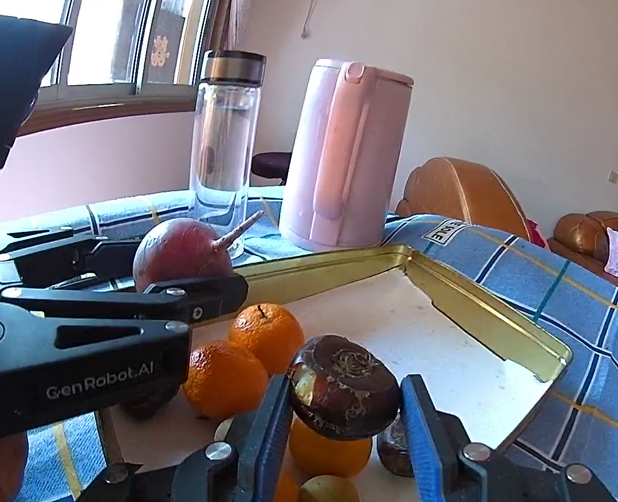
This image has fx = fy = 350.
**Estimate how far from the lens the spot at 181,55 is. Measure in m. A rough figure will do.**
1.89

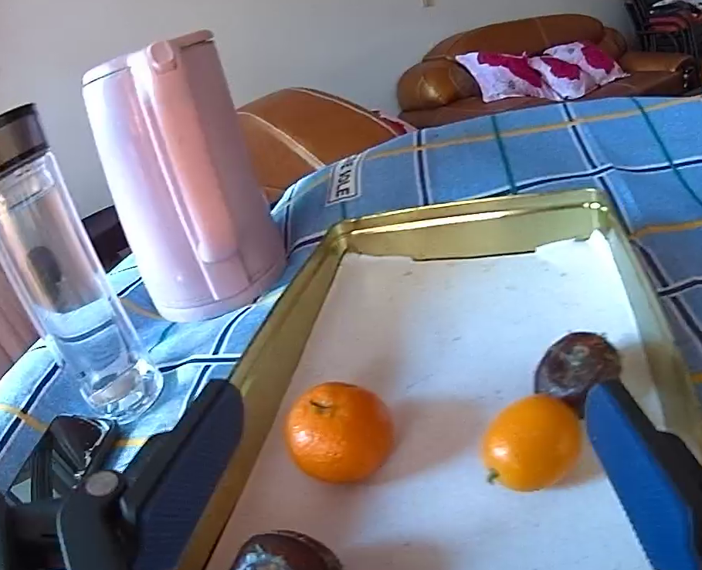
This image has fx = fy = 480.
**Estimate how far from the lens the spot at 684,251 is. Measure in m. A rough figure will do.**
0.27

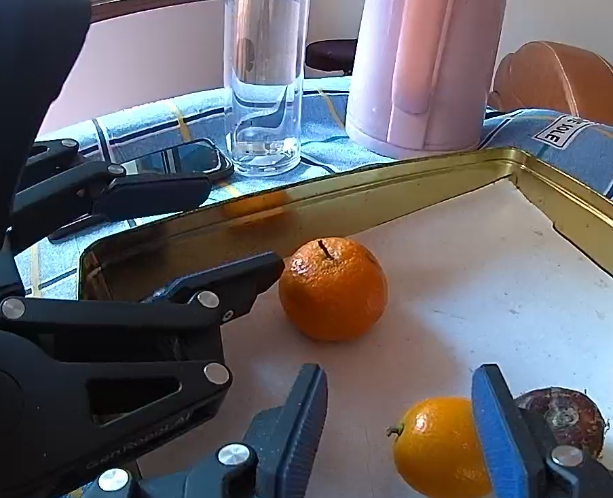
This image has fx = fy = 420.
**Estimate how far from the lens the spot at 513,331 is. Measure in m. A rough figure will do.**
0.19

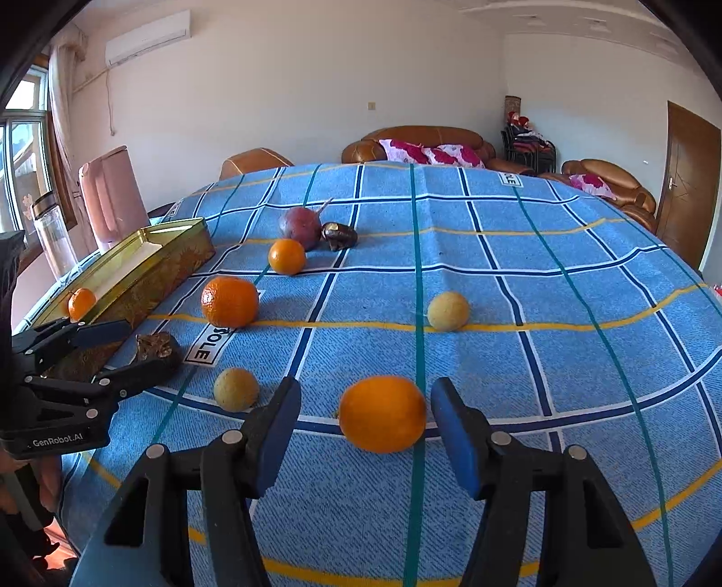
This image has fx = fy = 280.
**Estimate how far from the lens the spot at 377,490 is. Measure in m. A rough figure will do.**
0.11

